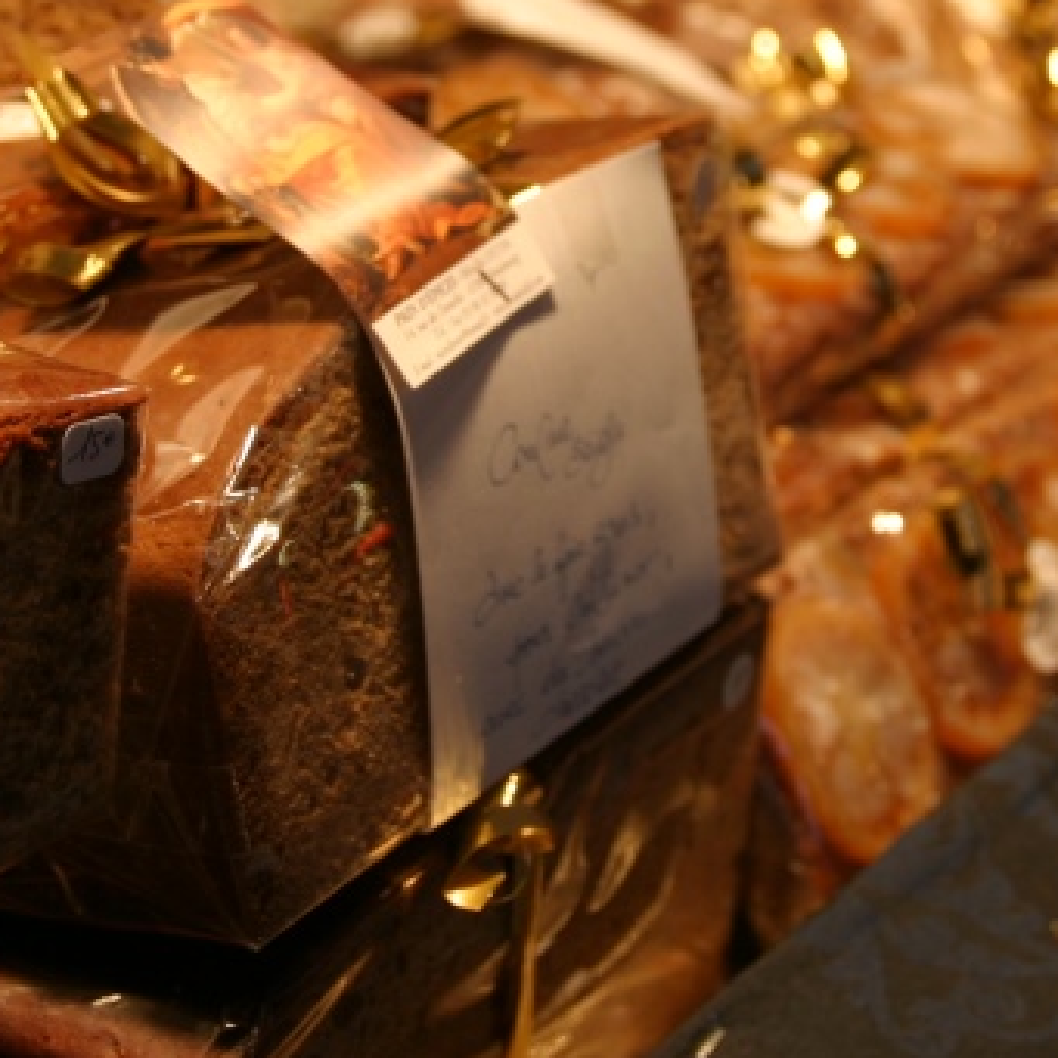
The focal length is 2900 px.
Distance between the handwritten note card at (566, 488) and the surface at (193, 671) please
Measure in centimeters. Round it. 11 centimeters.
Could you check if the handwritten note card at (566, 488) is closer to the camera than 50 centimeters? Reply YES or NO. NO.
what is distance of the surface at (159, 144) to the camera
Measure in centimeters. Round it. 65 centimeters.
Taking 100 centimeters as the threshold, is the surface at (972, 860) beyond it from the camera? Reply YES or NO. NO.
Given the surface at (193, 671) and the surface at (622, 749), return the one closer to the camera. The surface at (193, 671).
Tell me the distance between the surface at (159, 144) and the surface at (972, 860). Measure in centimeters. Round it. 27 centimeters.
